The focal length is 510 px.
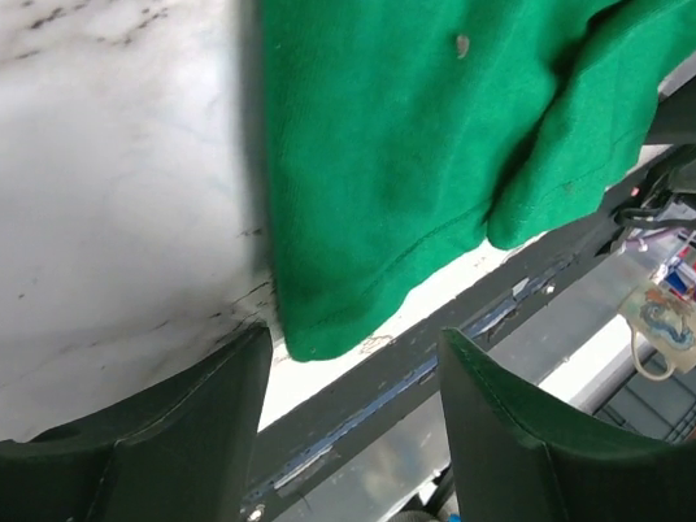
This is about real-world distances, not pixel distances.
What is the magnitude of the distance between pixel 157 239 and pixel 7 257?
2.5 centimetres

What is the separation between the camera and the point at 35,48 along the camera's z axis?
0.220 feet

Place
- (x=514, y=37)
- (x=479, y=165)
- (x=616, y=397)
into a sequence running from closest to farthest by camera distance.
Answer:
(x=514, y=37) < (x=479, y=165) < (x=616, y=397)

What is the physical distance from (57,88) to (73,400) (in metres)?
0.075

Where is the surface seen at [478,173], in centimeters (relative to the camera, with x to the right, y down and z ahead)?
(3.9, -2.6, 15.2)

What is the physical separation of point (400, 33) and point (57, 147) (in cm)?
6.2

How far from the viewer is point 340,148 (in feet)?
0.357

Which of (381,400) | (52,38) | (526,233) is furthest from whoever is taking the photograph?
(381,400)

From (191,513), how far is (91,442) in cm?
3.3

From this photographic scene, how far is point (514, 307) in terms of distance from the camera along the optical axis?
1.097ft

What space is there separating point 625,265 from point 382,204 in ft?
1.732

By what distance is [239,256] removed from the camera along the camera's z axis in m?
0.121

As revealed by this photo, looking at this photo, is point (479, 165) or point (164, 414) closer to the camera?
point (164, 414)

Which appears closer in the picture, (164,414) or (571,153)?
(164,414)

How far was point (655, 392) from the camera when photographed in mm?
2415

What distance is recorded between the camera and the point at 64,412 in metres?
0.118

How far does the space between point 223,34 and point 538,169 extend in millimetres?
107

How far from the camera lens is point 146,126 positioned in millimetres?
84

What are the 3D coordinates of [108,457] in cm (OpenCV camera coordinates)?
(-2.9, 2.4, 6.3)

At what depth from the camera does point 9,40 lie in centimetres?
6.5

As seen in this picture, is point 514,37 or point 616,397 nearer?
point 514,37

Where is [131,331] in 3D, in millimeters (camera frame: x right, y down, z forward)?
(-48, 16, 114)

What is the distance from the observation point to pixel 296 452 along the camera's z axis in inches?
9.62
